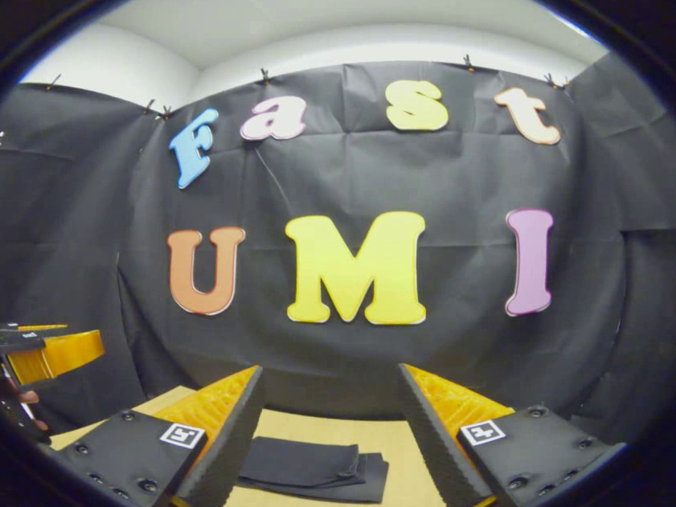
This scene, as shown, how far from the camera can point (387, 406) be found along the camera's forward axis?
58.2 centimetres

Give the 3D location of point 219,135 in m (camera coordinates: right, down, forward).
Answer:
(-0.435, -0.505, 0.792)

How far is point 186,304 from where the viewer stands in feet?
2.363

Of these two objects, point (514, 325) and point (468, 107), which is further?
point (468, 107)

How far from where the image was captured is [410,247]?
0.613 metres

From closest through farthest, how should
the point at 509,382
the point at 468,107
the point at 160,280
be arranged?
the point at 509,382, the point at 468,107, the point at 160,280

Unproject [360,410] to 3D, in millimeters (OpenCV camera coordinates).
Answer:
(68, 496, 597)

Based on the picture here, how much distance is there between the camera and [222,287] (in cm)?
70.5

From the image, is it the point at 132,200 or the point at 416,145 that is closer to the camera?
the point at 416,145

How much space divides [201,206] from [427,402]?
0.864 m

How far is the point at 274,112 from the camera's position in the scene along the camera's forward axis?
0.761 m

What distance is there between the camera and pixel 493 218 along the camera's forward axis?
0.574m

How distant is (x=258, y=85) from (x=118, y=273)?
1.014 meters

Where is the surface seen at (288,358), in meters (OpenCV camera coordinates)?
(-0.134, 0.329, 0.647)

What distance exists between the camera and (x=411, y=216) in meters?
0.624

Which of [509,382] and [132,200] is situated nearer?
[509,382]

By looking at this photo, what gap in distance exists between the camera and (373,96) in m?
0.696

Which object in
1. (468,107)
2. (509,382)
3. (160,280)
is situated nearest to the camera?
(509,382)

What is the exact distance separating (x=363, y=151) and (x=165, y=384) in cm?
112.2

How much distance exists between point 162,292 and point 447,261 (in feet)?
2.955

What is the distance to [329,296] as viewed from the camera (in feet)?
2.131

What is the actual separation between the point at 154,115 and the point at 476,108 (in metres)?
1.413

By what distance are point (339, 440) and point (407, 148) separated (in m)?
0.908
